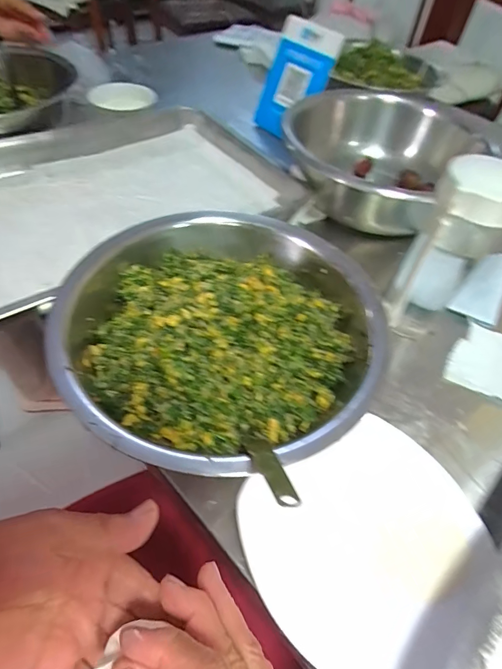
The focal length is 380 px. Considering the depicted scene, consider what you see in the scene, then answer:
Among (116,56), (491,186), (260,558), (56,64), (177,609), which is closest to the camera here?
(177,609)

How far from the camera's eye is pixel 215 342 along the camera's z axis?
0.994ft

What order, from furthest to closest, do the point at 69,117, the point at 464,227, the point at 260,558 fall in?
the point at 69,117 → the point at 464,227 → the point at 260,558

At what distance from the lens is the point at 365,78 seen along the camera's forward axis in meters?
0.745

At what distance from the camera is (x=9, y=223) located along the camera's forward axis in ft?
1.732

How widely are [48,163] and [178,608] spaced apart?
0.612 m

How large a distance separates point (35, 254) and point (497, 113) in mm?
1603

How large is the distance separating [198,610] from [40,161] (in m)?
0.637

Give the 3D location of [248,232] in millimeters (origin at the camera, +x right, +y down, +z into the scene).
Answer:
(-4, -112, 426)

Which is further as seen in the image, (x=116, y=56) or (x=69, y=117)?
(x=116, y=56)

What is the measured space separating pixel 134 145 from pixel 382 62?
500 mm

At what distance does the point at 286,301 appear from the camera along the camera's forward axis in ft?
1.129

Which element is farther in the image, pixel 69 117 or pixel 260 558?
pixel 69 117

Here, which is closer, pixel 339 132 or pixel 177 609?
pixel 177 609

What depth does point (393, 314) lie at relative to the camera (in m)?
0.405

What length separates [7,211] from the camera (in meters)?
0.532

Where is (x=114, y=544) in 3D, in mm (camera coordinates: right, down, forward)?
(-76, 117, 207)

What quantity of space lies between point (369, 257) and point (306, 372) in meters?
0.321

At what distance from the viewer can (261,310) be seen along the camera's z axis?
325mm

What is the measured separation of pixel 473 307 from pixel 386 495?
0.288 m

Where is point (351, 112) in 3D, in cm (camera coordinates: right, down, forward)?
(15.2, -33.6, 59.5)

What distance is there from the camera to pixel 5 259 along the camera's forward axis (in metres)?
0.491

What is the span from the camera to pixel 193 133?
651 mm
